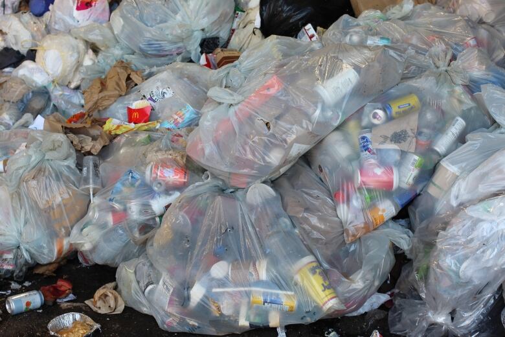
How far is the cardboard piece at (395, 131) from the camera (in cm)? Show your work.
Endpoints: (372, 131), (417, 130)
Physical span ≈ 17.2 cm
Apparent span = √((417 - 372)² + (131 - 130)²) = 45 px
Focal length ≈ 550 px
Distance from the camera = focal length · physical span / apparent span = 550 · 17.2 / 45 = 210.2 cm
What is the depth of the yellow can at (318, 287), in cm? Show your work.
Endpoints: (300, 259), (332, 311)
Physical span ≈ 21.2 cm
Apparent span = √((332 - 300)² + (311 - 259)²) = 61 px
Distance from the camera = focal length · physical span / apparent span = 550 · 21.2 / 61 = 191.1 cm
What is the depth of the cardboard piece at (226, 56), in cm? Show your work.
Endpoints: (212, 53), (241, 53)
Physical span ≈ 15.3 cm
Apparent span = 241 - 212 = 29 px
Distance from the camera = focal length · physical span / apparent span = 550 · 15.3 / 29 = 290.2 cm
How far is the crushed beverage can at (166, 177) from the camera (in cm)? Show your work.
Endpoints: (145, 175), (188, 175)
Physical span ≈ 18.2 cm
Apparent span = 188 - 145 = 43 px
Distance from the camera = focal length · physical span / apparent span = 550 · 18.2 / 43 = 232.8 cm
